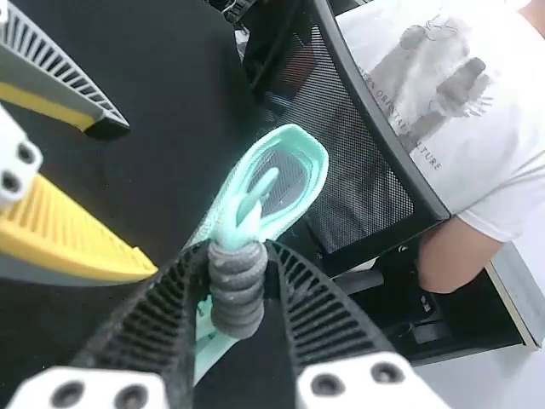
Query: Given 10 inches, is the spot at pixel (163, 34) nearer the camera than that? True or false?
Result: false
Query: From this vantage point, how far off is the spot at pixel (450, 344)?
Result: 71.0 inches
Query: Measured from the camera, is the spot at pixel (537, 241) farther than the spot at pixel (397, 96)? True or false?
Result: true
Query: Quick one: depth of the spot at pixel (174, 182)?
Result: 16.9 inches
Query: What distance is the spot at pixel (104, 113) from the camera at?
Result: 6.5 inches
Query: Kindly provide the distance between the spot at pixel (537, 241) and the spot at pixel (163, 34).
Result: 77.8 inches
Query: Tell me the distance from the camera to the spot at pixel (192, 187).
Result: 17.6 inches
